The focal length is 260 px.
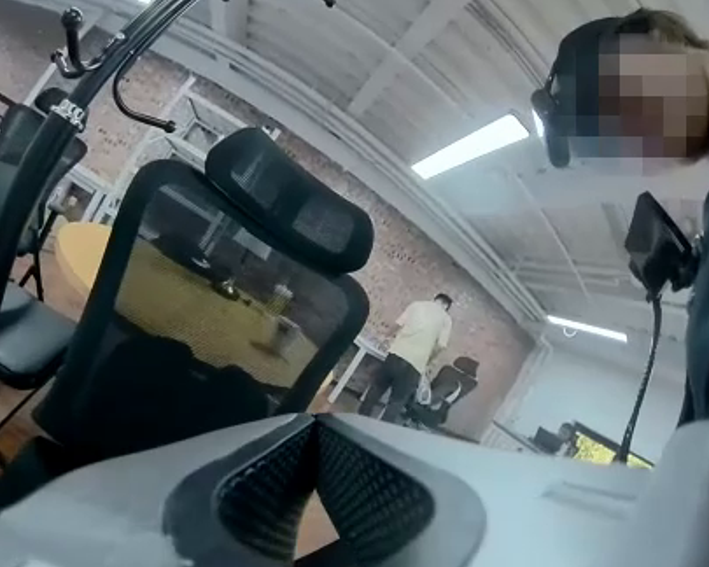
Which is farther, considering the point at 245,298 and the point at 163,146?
the point at 163,146

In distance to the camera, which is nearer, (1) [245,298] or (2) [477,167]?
(1) [245,298]

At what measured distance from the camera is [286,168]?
18.09 inches

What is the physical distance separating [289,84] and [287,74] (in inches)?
5.00

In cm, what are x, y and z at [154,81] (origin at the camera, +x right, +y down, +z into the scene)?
(-215.6, -233.9, 196.6)

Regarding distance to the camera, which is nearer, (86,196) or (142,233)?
(142,233)

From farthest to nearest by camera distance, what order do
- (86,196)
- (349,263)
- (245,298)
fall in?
(86,196), (349,263), (245,298)

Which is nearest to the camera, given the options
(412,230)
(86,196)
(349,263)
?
(349,263)

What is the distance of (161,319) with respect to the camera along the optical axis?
1.143ft

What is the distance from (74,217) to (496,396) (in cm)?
677.7

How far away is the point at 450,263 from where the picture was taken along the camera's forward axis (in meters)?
3.77

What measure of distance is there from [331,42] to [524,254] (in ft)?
11.16

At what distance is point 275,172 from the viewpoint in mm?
445

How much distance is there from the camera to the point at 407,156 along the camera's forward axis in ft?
9.75

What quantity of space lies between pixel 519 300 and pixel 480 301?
65.2 centimetres

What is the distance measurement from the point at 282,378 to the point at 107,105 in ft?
11.89

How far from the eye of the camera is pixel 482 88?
5.733 feet

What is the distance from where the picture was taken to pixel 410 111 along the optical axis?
2294 mm

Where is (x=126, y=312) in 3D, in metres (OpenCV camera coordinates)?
(-0.350, 0.048, 0.312)

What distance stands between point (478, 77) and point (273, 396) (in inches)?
96.75

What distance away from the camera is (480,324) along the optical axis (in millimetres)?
4142

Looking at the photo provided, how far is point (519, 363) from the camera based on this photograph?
4.72 meters

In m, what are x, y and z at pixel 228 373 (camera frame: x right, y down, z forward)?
(-0.221, 0.164, 0.418)
